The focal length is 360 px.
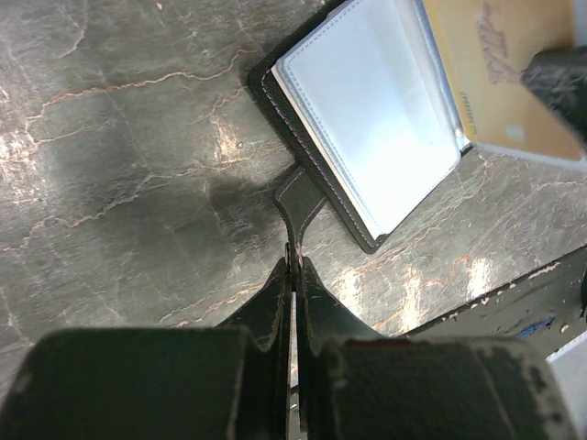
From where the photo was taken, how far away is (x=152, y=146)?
12.0 cm

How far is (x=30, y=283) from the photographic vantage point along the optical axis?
117 millimetres

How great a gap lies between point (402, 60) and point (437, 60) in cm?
2.0

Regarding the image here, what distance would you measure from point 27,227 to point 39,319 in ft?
0.110

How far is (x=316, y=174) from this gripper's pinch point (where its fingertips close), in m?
0.040

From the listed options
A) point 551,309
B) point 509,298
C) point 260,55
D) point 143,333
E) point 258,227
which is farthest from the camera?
point 551,309

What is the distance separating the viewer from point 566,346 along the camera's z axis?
14.42 inches

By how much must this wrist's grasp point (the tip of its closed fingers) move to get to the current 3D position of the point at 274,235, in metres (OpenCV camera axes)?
(-0.008, -0.014, 0.006)

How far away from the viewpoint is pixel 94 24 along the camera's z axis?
102mm

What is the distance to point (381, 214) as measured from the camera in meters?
0.171

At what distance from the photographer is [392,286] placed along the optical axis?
0.205m

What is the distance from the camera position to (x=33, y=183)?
0.108 m

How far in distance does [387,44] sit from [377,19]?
10 millimetres

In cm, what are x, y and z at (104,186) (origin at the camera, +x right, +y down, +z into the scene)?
(-6.4, -1.1, 11.7)

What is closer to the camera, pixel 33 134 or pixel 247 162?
pixel 33 134

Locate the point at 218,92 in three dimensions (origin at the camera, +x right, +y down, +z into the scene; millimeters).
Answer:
(-28, -45, 125)

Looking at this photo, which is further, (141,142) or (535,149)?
(535,149)

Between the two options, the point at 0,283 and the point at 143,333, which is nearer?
the point at 143,333

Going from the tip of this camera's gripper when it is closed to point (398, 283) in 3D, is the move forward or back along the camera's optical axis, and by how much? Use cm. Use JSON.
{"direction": "forward", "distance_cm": 5.8}

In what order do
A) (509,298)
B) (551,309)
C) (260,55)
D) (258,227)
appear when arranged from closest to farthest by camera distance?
(260,55) < (258,227) < (509,298) < (551,309)

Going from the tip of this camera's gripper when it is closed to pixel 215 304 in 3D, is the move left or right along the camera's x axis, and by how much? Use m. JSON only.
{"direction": "left", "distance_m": 0.034}

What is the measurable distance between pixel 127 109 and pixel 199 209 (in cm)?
4.2

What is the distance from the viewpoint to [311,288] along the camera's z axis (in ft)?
0.352

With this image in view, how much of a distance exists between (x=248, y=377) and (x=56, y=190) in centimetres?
10.6

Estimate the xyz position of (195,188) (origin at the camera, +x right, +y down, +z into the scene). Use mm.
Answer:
(-38, -12, 132)

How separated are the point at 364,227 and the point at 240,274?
6.2 cm

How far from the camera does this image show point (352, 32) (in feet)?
0.438
